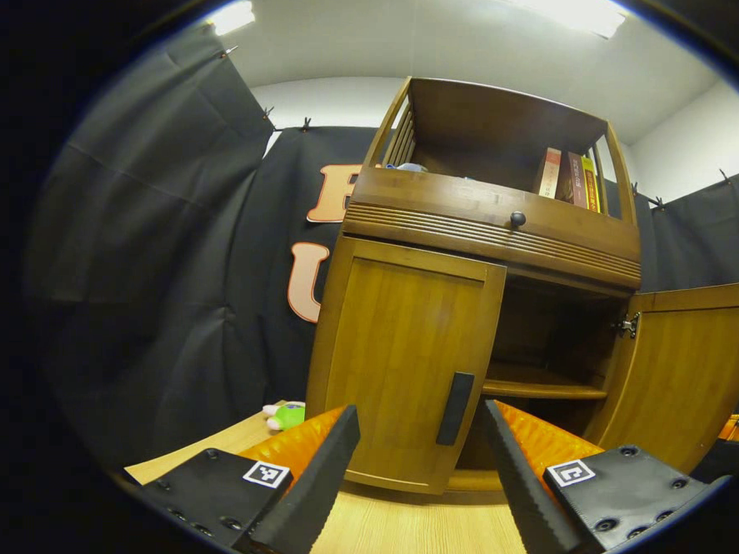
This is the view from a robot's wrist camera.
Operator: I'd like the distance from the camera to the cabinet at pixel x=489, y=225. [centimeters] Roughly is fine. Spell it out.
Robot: Thirty-nine centimetres.
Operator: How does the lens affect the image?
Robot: The wide-angle lens bends straight lines and leaves dark, rounded corners.
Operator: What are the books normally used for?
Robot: Books are normally used for reading.
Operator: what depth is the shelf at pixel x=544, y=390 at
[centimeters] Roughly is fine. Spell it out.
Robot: Thirty-three centimetres.
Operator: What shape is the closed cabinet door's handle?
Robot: A long, flat rectangle
